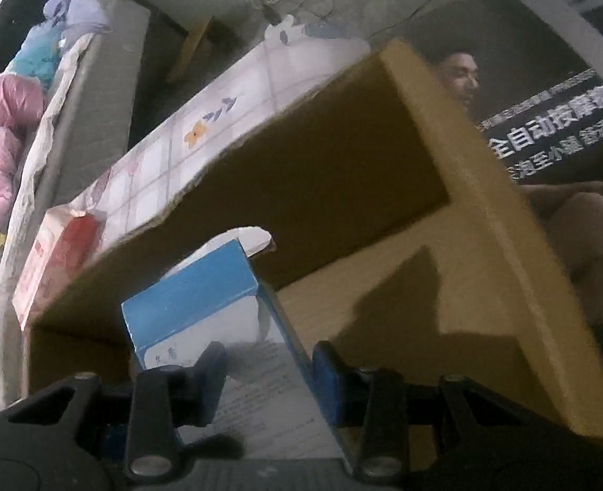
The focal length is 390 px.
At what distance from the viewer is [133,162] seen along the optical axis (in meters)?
0.445

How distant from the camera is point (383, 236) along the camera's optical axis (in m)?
0.212

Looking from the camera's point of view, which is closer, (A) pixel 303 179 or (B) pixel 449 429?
(B) pixel 449 429

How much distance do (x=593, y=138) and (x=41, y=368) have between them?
396mm

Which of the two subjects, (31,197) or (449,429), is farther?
(31,197)

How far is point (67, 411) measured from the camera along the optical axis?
0.062 m

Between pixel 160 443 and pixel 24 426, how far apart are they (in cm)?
2.8

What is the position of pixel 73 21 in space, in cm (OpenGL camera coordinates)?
(-77.0, 79.6, -102.5)

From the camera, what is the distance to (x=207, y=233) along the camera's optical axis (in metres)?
0.171

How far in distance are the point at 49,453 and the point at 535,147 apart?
0.276 m

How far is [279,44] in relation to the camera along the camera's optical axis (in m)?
0.350

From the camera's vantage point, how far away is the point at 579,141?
20.1 cm

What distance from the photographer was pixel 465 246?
18.6cm

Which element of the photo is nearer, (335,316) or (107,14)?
(335,316)

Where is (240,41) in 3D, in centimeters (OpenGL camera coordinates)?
(-20.8, 74.2, -127.1)

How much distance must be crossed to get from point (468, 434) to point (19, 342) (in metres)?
0.661

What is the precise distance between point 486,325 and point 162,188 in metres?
0.322

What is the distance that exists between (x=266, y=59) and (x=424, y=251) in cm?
25.8

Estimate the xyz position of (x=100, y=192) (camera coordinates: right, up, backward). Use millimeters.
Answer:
(-268, 73, -475)

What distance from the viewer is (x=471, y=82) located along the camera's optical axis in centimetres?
26.0

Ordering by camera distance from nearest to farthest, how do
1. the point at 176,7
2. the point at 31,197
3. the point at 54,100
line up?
the point at 31,197, the point at 54,100, the point at 176,7

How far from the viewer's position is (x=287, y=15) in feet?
3.941

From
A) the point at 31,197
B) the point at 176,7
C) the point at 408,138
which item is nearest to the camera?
the point at 408,138
